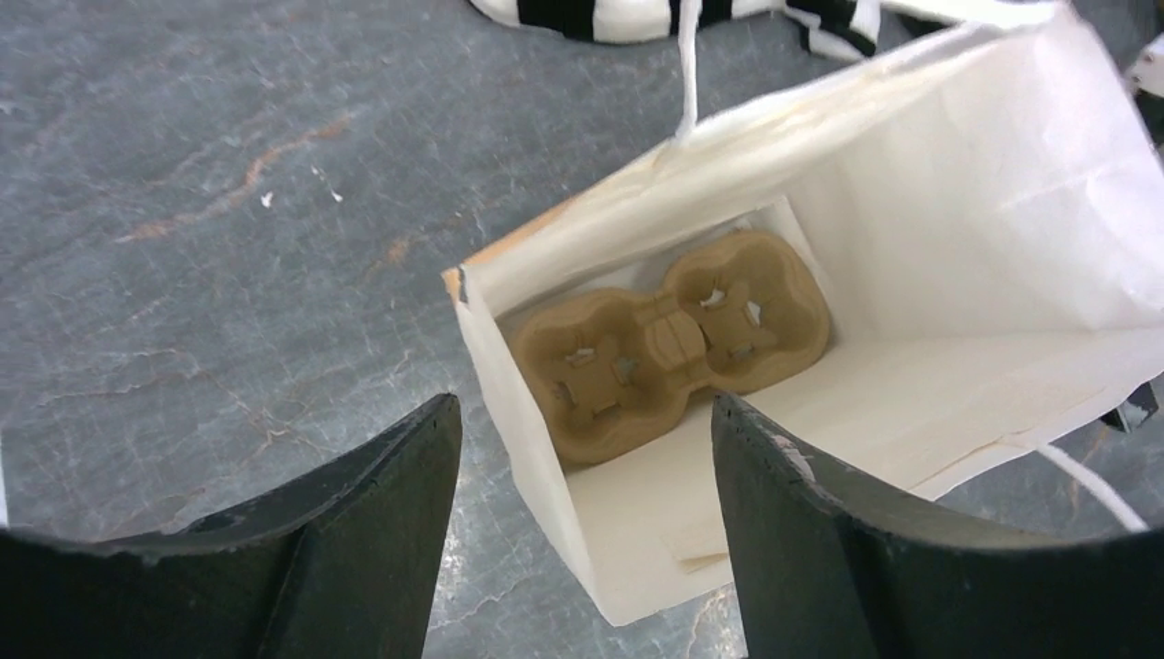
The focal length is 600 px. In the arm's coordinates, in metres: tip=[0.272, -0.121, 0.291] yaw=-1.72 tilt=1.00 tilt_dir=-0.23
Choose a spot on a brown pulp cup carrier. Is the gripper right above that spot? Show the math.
Brown pulp cup carrier: at (617, 350)
Where the gripper would land: (544, 401)
Error right in the image: about 0.051 m
Error up in the image: about 0.034 m
Image right, in the arm's axes = (cos(yaw), sin(yaw)) = (cos(-1.72), sin(-1.72)) = (-0.149, -0.989)
Image up, in the arm's axes = (-sin(yaw), cos(yaw)) = (0.989, -0.149)
Move = error right * image right + error up * image up = 0.051 * (-0.149, -0.989) + 0.034 * (0.989, -0.149) = (0.026, -0.056) m
New position = tip + move = (0.272, -0.121) + (0.026, -0.056) = (0.298, -0.177) m
Distance to move = sqrt(0.026^2 + (-0.056)^2) = 0.062 m
Lined up (within 0.02 m)? 0.062 >= 0.02, so no
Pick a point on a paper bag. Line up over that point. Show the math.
Paper bag: at (947, 170)
Where the gripper would land: (544, 401)
Error right in the image: about 0.170 m
Error up in the image: about 0.099 m
Image right, in the arm's axes = (cos(yaw), sin(yaw)) = (cos(-1.72), sin(-1.72)) = (-0.149, -0.989)
Image up, in the arm's axes = (-sin(yaw), cos(yaw)) = (0.989, -0.149)
Move = error right * image right + error up * image up = 0.170 * (-0.149, -0.989) + 0.099 * (0.989, -0.149) = (0.073, -0.183) m
New position = tip + move = (0.272, -0.121) + (0.073, -0.183) = (0.345, -0.304) m
Distance to move = sqrt(0.073^2 + (-0.183)^2) = 0.197 m
Already lined up (within 0.02 m)? 0.197 >= 0.02, so no
